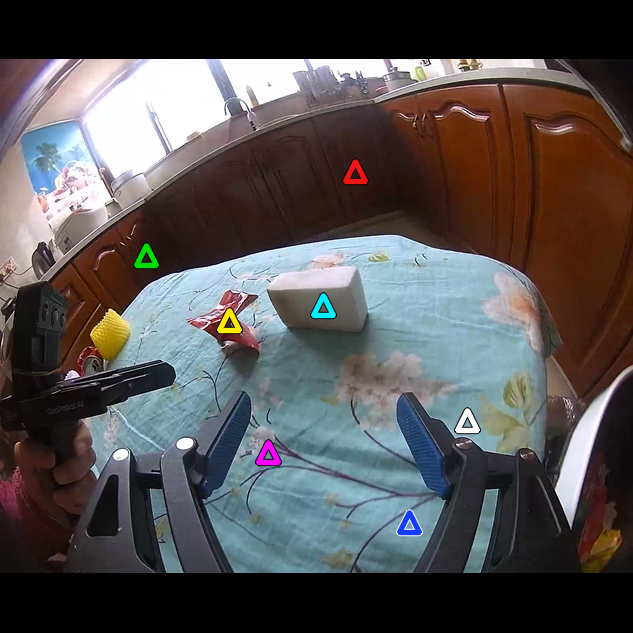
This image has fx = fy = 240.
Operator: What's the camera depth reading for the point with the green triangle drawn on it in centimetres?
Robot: about 97.1 centimeters
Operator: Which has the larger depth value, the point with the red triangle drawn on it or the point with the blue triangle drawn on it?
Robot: the point with the red triangle drawn on it
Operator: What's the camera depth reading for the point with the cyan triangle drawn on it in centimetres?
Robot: about 18.8 centimeters
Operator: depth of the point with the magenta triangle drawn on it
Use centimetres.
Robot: about 14.8 centimeters
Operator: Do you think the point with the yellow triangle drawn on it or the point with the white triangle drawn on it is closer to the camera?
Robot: the point with the white triangle drawn on it
